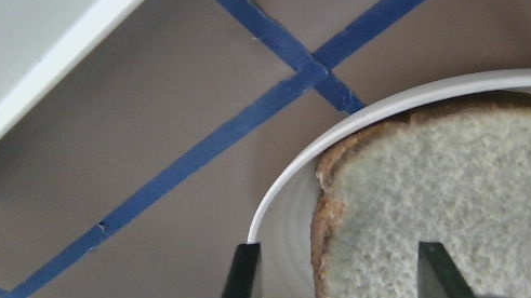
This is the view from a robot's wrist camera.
the bread at <488, 175> left/right of gripper:
right
Vertical direction from the tool axis to the bread at <488, 175> in wrist view:
up
